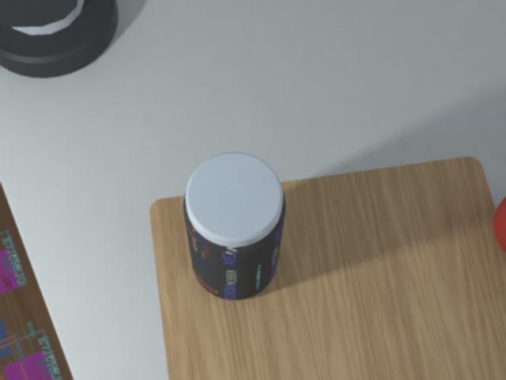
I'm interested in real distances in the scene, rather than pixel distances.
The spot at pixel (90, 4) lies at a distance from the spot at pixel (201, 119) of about 0.157 metres.
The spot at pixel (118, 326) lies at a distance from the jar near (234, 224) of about 0.186 metres.
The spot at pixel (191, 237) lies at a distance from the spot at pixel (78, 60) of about 0.269 metres.
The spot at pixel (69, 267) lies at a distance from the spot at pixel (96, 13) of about 0.249 metres.
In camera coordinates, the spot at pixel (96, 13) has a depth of 0.768 metres.
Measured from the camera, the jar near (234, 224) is 0.559 metres away.
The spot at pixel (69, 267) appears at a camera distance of 0.703 metres.
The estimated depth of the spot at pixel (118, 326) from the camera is 0.683 metres.
